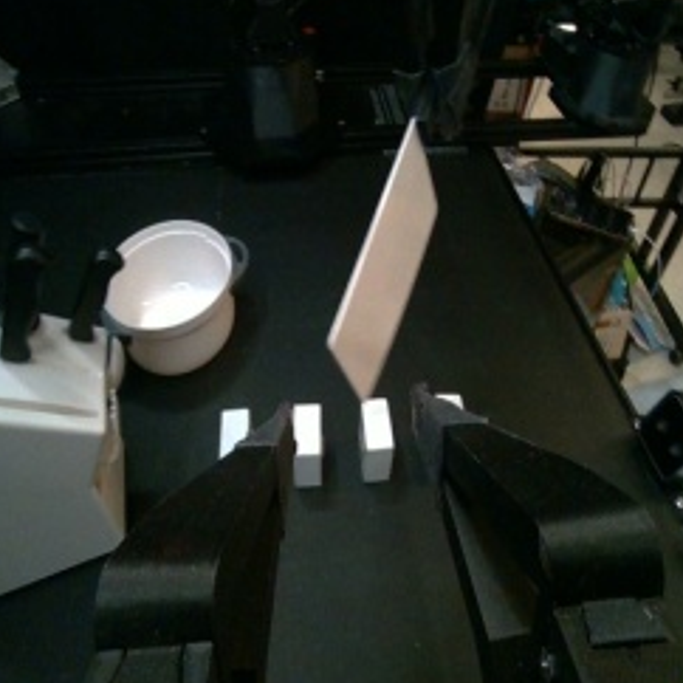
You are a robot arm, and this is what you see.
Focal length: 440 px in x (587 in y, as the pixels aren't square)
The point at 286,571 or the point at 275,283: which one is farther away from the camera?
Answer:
The point at 275,283 is the more distant one.
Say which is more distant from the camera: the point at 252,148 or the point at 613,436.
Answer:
The point at 252,148 lies farther out.
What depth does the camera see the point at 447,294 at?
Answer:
Depth: 46.8 centimeters.
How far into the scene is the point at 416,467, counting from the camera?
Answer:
The point at 416,467 sits about 36.3 centimeters away.
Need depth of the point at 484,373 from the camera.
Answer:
About 41.3 centimeters.
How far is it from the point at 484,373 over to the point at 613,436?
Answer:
It comes to 11.7 centimeters.
